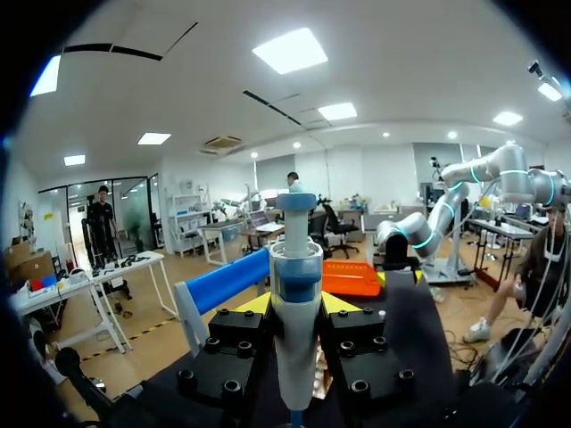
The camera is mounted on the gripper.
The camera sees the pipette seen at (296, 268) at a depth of 0.08 m.
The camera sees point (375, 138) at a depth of 4.24 m.
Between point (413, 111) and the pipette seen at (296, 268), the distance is 3.93 m.
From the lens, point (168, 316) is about 1.59 m away.
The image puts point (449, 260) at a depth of 1.95 m.
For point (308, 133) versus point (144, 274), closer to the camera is point (144, 274).
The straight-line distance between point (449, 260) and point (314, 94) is 3.07 m.
